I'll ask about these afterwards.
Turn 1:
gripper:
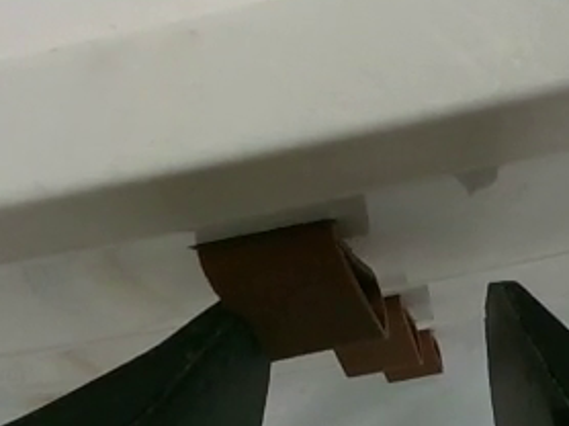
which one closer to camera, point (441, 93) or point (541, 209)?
Point (441, 93).
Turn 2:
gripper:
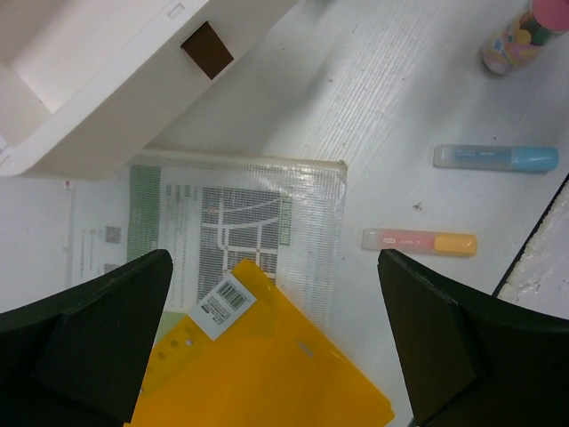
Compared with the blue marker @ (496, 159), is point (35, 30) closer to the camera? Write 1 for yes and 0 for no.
1
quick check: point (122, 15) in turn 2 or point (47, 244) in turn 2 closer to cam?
Point (122, 15) in turn 2.
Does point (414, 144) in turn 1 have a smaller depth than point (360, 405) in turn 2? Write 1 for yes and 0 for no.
1
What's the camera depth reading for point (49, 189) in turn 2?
About 42 centimeters.
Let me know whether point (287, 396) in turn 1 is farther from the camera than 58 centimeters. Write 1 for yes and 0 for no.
0
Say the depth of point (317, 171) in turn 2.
About 38 centimeters.
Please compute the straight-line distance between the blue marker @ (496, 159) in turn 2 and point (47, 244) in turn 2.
About 52 centimeters.
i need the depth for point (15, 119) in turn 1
About 9 centimeters.
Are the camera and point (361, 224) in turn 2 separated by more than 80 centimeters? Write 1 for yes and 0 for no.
0
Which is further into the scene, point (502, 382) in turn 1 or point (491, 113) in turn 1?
Point (502, 382) in turn 1.
